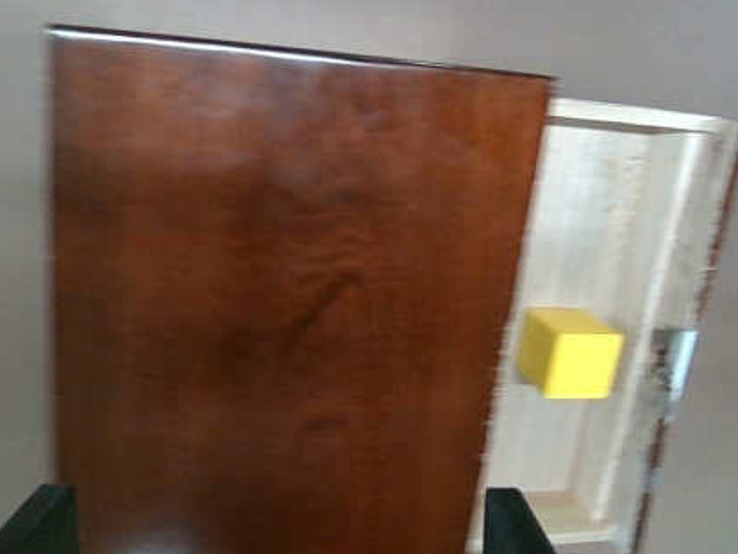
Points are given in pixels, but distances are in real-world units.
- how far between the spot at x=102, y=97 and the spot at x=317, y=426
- 8.4in
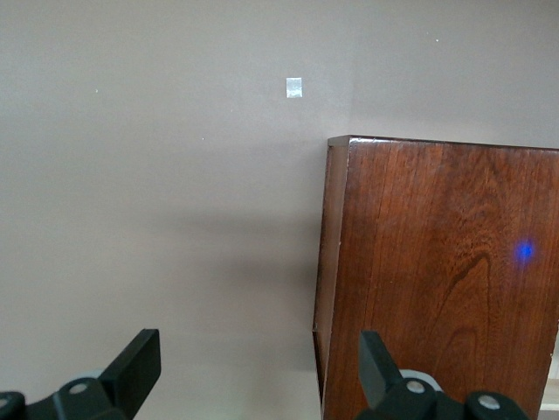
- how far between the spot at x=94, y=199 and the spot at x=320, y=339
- 16.9in
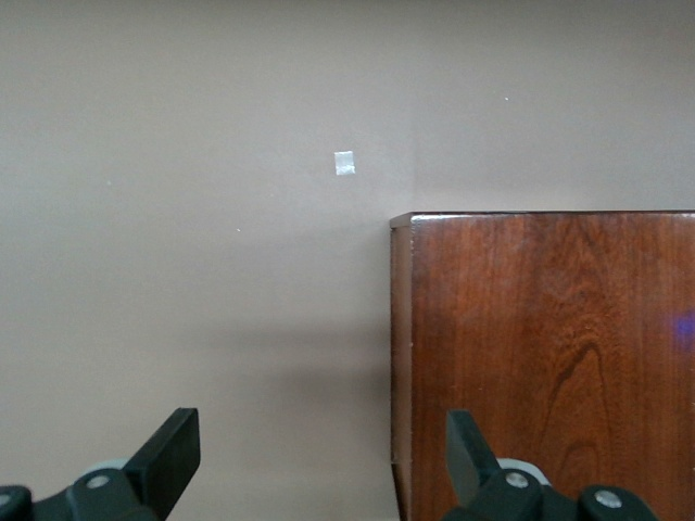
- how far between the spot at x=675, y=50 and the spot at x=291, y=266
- 22.8in
